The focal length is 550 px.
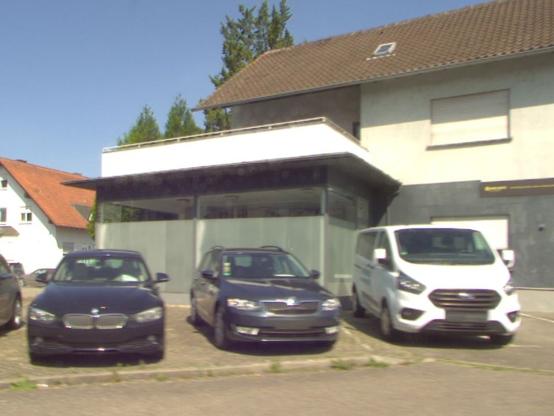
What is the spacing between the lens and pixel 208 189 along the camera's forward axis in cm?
1514

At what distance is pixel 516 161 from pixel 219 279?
1049cm

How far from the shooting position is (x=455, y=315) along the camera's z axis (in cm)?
880

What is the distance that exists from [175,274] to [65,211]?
31963 millimetres

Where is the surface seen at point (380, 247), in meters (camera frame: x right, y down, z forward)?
(1.92, 0.74, 10.92)

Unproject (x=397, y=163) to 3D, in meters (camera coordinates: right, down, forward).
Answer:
(3.47, -1.22, 17.23)

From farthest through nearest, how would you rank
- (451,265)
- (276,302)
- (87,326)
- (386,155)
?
(386,155) > (451,265) > (276,302) > (87,326)

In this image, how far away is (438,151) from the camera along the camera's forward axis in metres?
16.8

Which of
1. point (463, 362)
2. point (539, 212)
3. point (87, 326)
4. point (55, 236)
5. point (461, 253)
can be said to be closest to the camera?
point (87, 326)

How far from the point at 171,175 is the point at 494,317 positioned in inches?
353

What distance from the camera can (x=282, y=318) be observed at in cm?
731

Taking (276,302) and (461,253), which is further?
(461,253)

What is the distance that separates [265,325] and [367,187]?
1021cm

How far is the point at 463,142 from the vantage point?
16.6 meters

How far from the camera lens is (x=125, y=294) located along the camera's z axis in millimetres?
6794

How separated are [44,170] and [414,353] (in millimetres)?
46241

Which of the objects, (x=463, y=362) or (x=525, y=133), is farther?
(x=525, y=133)

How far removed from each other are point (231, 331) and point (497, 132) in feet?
37.8

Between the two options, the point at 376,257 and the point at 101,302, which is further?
the point at 376,257

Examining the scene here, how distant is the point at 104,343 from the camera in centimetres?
617

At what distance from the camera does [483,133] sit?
16.4 meters

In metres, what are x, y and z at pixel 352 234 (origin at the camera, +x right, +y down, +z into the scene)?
(1.97, 0.72, 15.39)

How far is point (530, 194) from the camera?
51.6 ft
